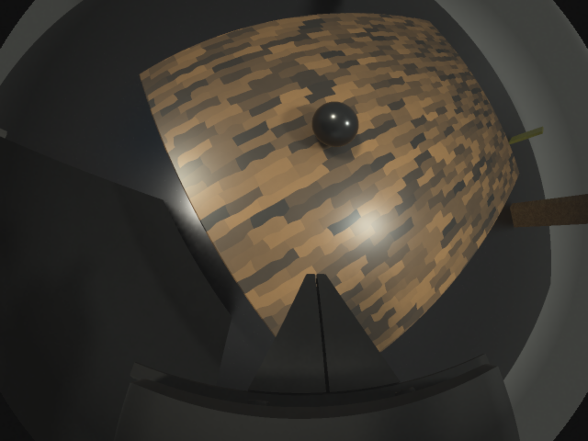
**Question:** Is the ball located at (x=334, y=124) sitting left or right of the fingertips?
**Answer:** right

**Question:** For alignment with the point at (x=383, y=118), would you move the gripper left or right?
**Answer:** right

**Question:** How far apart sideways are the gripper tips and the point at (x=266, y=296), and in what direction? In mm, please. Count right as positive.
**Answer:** -49

